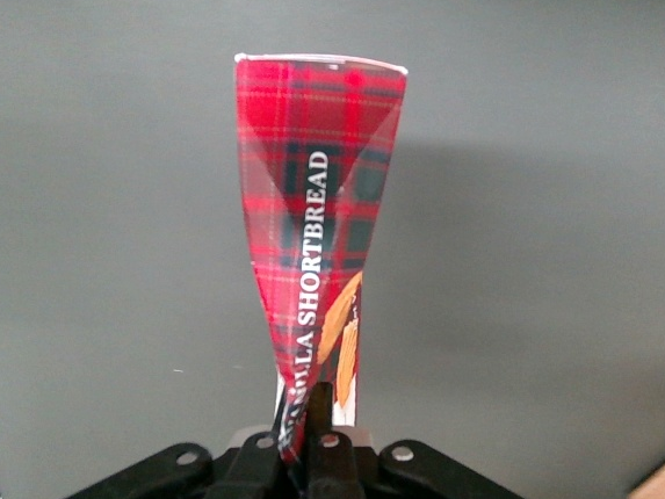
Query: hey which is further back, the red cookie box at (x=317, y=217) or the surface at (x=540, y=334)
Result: The surface at (x=540, y=334)
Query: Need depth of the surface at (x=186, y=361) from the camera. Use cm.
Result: Approx. 60.6 cm
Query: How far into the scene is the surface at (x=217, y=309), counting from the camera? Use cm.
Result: Approx. 57.1 cm
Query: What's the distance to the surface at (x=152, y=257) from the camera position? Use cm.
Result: Approx. 54.5 cm
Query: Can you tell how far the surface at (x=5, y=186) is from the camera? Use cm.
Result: Approx. 51.6 cm
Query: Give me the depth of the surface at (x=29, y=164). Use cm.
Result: Approx. 50.4 cm
